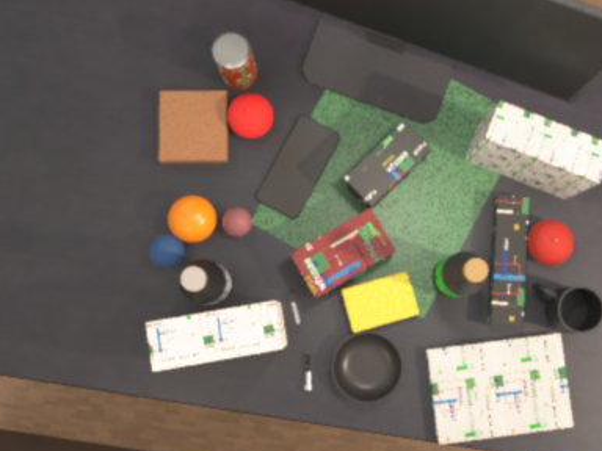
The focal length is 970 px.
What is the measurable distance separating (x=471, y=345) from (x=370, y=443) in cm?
76.8

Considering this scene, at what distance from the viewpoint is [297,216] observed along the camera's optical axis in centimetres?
144.7

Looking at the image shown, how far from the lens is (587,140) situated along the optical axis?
126.8cm

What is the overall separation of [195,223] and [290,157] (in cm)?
17.7

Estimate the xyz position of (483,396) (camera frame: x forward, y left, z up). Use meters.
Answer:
(1.404, -0.266, -0.251)

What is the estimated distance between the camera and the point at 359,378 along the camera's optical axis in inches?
56.15

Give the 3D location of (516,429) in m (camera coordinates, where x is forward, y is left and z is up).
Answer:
(1.398, -0.314, -0.299)

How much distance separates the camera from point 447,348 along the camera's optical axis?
141.1 cm

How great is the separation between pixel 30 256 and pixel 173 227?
0.726 ft

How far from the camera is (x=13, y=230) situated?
57.49 inches

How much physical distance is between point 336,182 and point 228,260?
0.199 m

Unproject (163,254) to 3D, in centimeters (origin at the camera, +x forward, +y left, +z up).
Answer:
(140.4, 19.5, -4.1)

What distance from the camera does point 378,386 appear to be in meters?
1.423

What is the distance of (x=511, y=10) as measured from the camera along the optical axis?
1097 mm

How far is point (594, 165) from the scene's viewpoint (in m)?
1.265

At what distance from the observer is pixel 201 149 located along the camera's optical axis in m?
1.438
